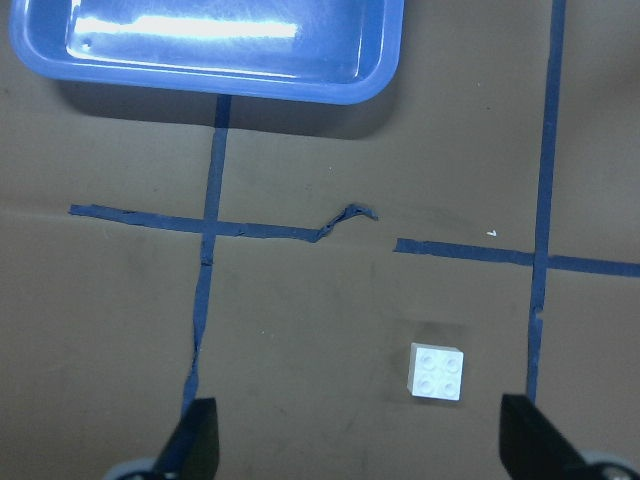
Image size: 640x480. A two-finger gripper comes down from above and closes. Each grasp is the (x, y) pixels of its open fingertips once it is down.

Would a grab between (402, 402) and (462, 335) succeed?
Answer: Yes

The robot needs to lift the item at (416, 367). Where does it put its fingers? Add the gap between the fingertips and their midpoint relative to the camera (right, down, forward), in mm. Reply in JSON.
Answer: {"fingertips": [[394, 363], [471, 373]], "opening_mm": 54, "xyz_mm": [75, 92, 324]}

